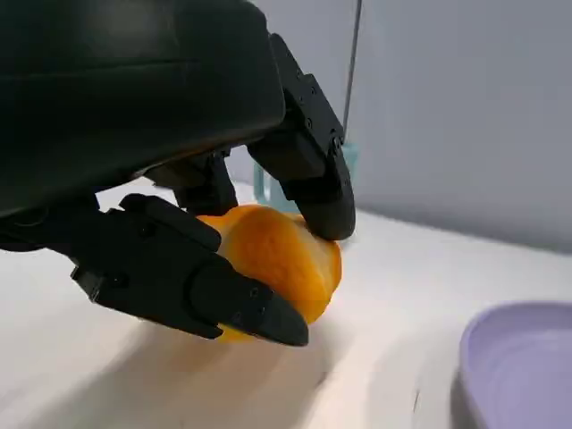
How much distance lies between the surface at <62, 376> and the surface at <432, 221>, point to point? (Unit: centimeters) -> 39.2 centimeters.
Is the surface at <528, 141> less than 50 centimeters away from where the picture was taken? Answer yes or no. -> Yes.
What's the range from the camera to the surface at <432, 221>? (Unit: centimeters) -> 43.0 centimeters.
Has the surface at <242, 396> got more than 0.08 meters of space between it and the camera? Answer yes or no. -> Yes.
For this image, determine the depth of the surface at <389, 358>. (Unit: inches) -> 7.8 inches.
